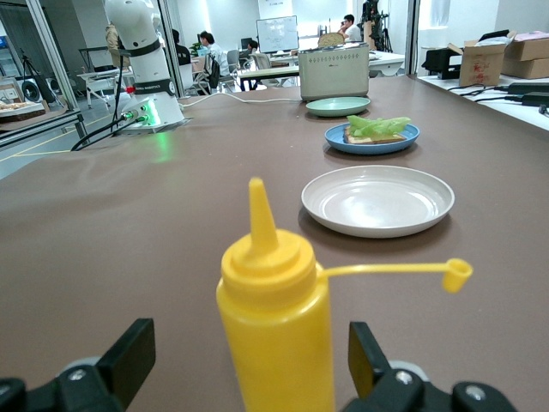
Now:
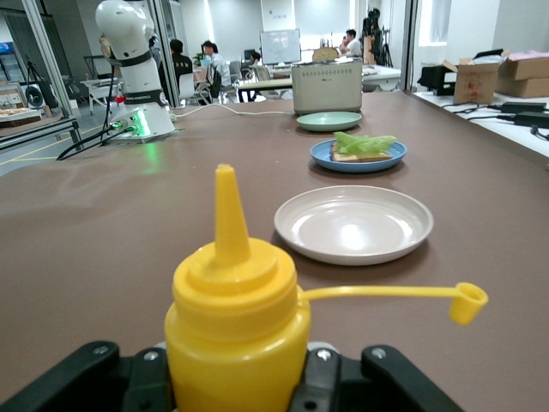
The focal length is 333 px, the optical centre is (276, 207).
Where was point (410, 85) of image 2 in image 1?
[414, 69]
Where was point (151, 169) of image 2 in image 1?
[166, 157]
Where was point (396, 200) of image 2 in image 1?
[416, 178]
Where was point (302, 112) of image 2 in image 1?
[309, 98]
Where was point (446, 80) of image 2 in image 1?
[451, 63]
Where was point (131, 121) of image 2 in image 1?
[142, 111]
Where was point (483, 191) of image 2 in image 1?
[498, 168]
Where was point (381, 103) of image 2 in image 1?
[386, 88]
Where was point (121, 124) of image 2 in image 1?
[132, 114]
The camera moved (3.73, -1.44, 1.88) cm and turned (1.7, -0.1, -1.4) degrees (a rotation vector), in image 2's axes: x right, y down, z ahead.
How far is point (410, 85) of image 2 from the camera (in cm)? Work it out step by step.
In image 1: (414, 69)
Lens distortion: small
Corrected for the turn = (414, 69) rotated by (-1.7, 0.1, 1.4) degrees = (416, 84)
Shift in x = 416 - 410 = 6 px, too small to triangulate
Estimated depth ~ 161.1 cm
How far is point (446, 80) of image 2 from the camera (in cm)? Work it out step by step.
In image 1: (451, 63)
Lens distortion: small
Corrected for the turn = (451, 63) rotated by (-1.7, 0.1, 1.4) degrees = (453, 79)
Shift in x = 453 - 446 = 7 px, too small to triangulate
Estimated depth ~ 143.7 cm
